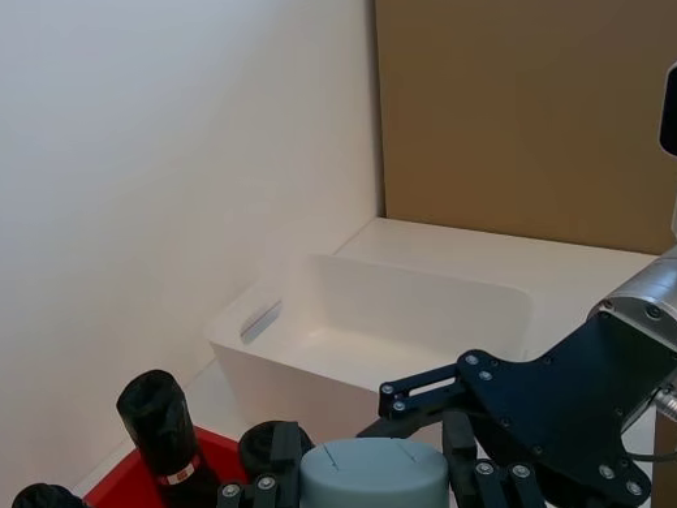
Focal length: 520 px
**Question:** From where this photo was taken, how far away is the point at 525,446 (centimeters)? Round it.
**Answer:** 20 cm, roughly.

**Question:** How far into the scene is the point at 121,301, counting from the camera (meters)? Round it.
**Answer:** It's 0.53 m away.

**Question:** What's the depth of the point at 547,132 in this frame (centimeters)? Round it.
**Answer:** The camera is 80 cm from the point at 547,132.

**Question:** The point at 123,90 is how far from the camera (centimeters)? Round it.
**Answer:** It's about 49 cm away.

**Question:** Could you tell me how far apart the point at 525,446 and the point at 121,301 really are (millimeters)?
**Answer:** About 445 mm apart.

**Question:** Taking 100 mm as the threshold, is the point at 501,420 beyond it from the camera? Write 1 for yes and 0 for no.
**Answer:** 1

